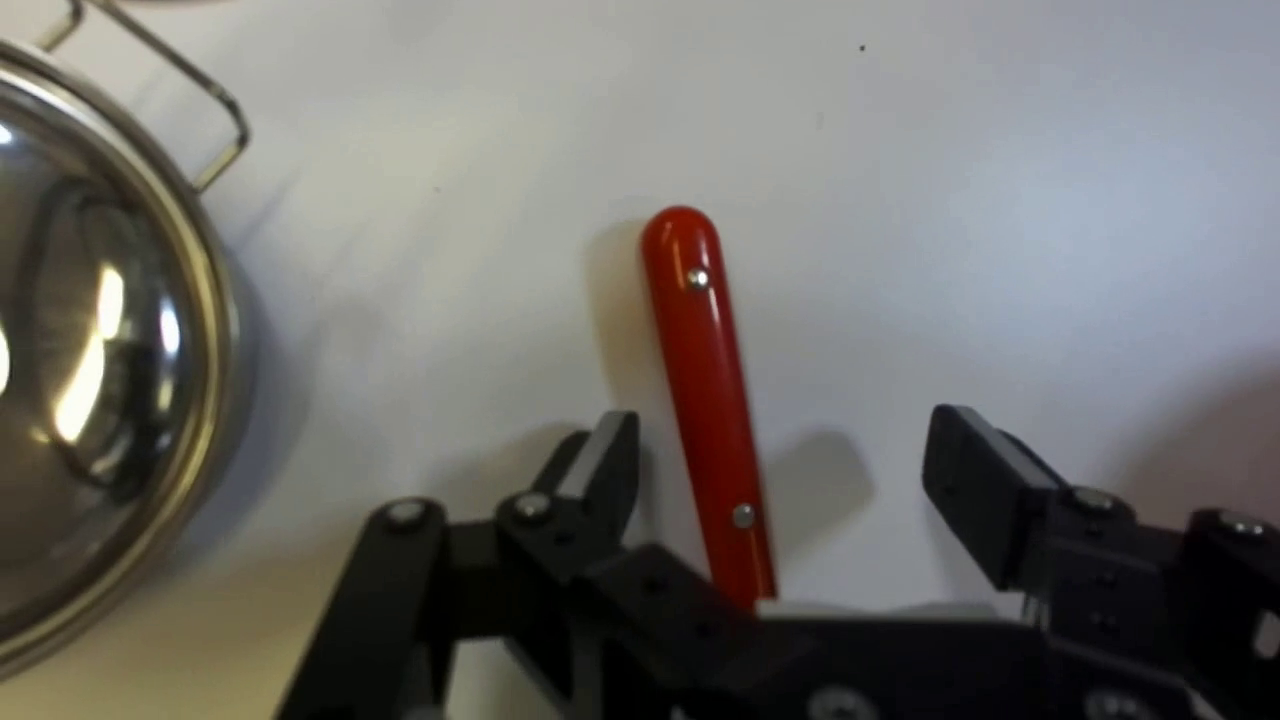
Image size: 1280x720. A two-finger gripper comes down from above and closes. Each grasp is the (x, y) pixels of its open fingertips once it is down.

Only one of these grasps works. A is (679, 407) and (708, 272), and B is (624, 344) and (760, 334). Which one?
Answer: B

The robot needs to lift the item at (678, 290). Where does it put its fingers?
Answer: [[623, 417], [787, 383]]

